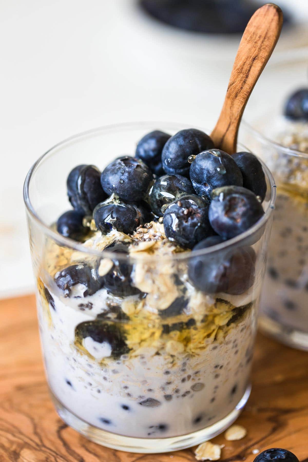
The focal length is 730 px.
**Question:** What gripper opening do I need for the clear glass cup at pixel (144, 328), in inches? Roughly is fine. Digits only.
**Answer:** 3

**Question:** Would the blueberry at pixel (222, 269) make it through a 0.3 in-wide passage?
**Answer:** no

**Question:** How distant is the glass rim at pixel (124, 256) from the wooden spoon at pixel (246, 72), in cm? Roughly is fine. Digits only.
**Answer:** 8

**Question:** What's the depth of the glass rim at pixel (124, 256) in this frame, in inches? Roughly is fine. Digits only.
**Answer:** 8

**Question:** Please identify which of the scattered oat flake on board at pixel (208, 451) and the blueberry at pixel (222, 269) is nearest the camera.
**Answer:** blueberry

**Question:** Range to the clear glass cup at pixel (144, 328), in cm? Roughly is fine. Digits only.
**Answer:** 21

